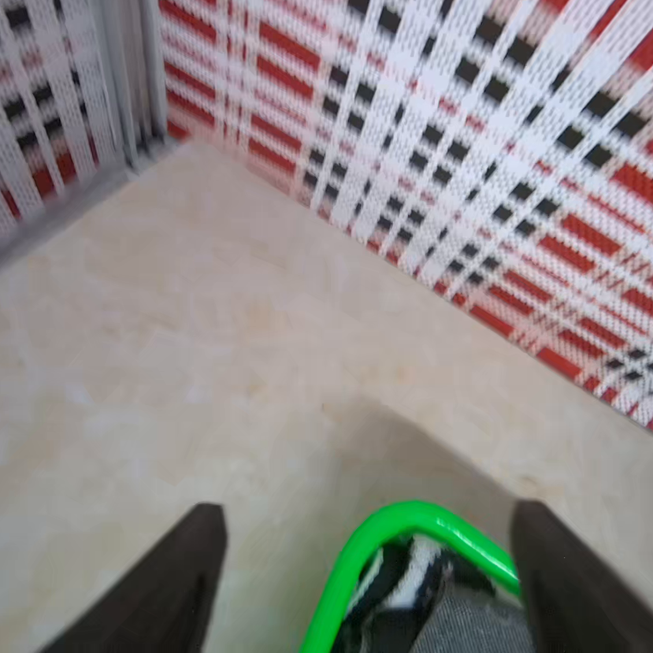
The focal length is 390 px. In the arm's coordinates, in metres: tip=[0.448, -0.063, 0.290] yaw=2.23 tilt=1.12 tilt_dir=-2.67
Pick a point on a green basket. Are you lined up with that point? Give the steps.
Green basket: at (405, 510)
Where the gripper would land if lowered vertically: (238, 575)
Error right in the image ≈ 0.102 m
Error up in the image ≈ 0.034 m
Image right, in the arm's axes = (cos(yaw), sin(yaw)) = (cos(2.23), sin(2.23)) = (-0.612, 0.790)
Image up, in the arm's axes = (-sin(yaw), cos(yaw)) = (-0.790, -0.612)
Move = error right * image right + error up * image up = 0.102 * (-0.612, 0.790) + 0.034 * (-0.790, -0.612) = (-0.089, 0.060) m
Goal = tip + move = (0.448, -0.063) + (-0.089, 0.060) = (0.359, -0.003) m
Distance to move = sqrt((-0.089)^2 + 0.060^2) = 0.107 m
Lined up (within 0.02 m)? 0.107 >= 0.02, so no
